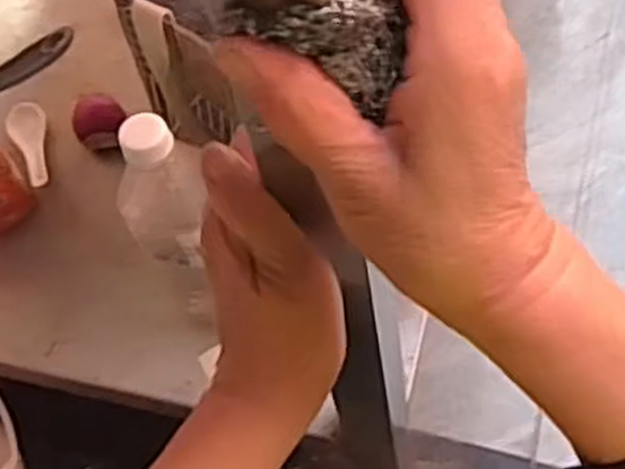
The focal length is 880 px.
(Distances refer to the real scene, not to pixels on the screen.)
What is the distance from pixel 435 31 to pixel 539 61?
2.805 ft

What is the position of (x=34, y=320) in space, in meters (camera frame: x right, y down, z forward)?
(-0.233, 0.071, 0.749)

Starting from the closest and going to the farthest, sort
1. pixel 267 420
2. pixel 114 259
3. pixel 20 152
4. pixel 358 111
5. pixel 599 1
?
pixel 358 111 < pixel 267 420 < pixel 114 259 < pixel 20 152 < pixel 599 1

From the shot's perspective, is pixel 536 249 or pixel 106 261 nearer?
pixel 536 249

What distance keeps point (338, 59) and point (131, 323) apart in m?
0.487

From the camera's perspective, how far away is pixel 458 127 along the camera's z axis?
254 mm

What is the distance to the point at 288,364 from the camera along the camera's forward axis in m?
0.344

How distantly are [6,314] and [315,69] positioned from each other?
0.573 m

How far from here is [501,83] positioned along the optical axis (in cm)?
25.5

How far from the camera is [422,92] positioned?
0.834ft

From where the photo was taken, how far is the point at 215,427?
0.348 metres

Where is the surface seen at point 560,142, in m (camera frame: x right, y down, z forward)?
(0.282, -0.104, 0.993)

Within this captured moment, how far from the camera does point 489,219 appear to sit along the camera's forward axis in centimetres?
26.6

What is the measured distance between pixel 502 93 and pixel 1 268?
61.9 centimetres

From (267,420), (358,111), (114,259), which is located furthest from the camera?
(114,259)

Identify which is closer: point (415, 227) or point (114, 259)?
point (415, 227)

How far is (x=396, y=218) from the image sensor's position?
0.267 metres

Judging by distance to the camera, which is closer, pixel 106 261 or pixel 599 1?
pixel 106 261

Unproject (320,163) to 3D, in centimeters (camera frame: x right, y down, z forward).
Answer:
(0.2, -2.1, 26.1)

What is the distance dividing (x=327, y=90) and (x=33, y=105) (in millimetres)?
646

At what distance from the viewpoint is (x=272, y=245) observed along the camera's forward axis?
1.096ft

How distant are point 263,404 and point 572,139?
2.425 ft

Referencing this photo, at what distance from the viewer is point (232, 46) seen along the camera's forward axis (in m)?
0.249
